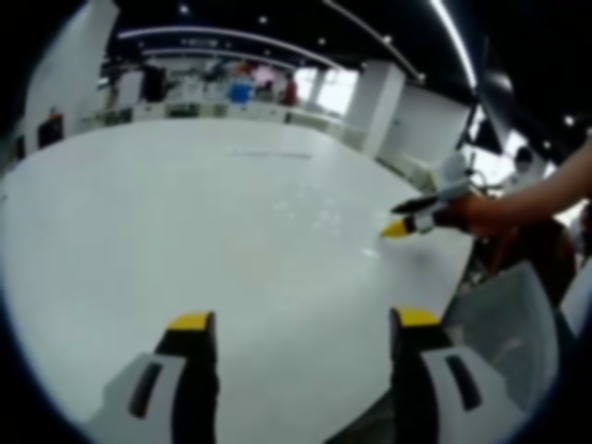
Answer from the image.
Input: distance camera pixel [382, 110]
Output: about 350.5 cm
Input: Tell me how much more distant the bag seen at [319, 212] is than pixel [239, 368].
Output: about 23.2 cm
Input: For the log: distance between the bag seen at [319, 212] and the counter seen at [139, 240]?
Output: about 29.9 cm
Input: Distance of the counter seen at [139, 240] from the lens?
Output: about 18.8 cm
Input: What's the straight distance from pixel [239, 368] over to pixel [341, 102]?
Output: about 599.5 cm
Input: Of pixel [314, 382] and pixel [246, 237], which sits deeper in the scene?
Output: pixel [246, 237]
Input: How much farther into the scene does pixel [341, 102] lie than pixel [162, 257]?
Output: about 460.1 cm
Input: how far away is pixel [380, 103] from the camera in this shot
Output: about 340.8 cm
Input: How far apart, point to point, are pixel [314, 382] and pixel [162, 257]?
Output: about 20.8 cm
